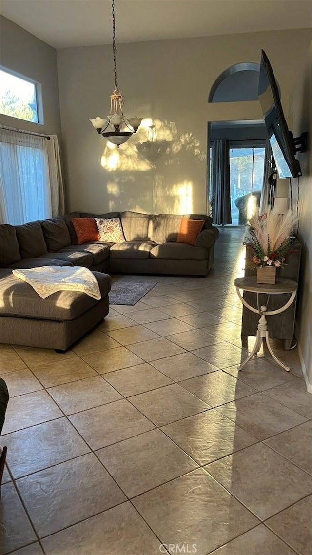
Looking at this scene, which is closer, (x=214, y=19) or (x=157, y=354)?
(x=157, y=354)

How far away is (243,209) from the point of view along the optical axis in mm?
11719

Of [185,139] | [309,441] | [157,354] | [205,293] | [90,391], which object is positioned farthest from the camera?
[185,139]

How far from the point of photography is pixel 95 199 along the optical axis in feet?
22.9

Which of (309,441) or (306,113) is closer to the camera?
(309,441)

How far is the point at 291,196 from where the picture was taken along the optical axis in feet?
15.8

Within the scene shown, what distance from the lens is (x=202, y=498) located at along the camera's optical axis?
178 cm

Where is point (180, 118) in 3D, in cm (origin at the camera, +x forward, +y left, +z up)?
(633, -38, 248)

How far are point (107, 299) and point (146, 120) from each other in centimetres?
373

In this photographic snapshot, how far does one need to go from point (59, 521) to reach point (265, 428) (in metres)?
1.19

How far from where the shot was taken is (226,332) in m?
3.73

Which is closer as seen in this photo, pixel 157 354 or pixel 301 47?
pixel 157 354

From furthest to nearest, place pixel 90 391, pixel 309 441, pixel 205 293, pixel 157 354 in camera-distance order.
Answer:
1. pixel 205 293
2. pixel 157 354
3. pixel 90 391
4. pixel 309 441

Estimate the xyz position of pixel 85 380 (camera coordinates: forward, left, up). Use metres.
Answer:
(2.84, 0.49, -0.72)

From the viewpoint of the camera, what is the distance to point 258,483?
1.87 m

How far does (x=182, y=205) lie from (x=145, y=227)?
720 millimetres

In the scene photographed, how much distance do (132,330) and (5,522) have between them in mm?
2190

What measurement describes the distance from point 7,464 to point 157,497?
78 cm

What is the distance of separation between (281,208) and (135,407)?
282 cm

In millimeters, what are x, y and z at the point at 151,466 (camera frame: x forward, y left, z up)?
(1979, 20, -926)

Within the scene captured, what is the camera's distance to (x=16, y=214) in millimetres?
5602

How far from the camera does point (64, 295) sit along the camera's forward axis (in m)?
3.25

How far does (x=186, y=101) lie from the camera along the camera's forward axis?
6.27m
